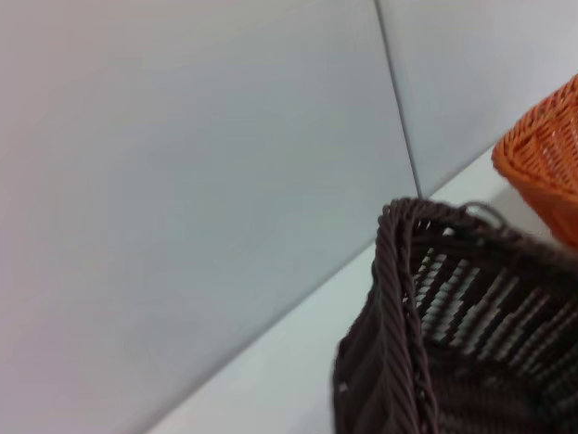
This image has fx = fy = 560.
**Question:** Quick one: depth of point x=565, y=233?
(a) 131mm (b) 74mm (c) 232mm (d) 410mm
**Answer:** (d)

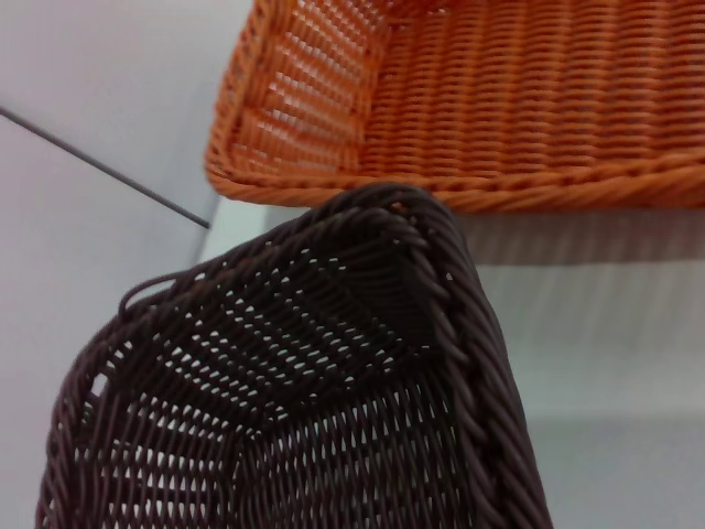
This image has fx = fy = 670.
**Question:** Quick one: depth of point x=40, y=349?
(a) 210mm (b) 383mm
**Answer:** (b)

